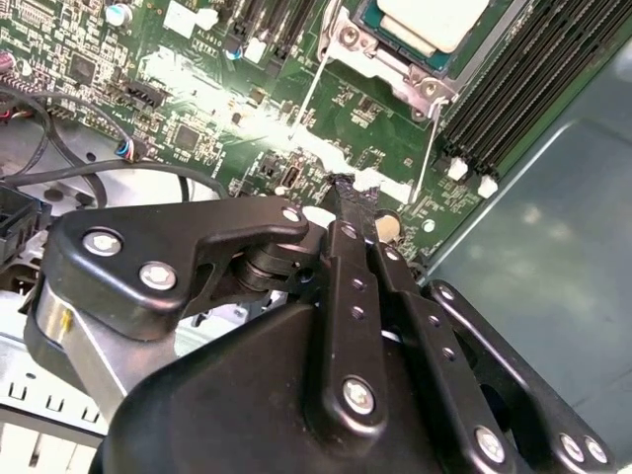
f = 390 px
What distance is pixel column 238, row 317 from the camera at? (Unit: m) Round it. ~0.18 meters
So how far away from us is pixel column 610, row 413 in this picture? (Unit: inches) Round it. ~5 inches
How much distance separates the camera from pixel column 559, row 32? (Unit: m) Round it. ~0.18 meters
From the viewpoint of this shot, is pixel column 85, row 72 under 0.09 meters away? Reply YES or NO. NO
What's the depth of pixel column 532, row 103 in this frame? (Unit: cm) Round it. ~20 centimeters
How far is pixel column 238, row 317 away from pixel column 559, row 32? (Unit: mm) ~197 millimeters
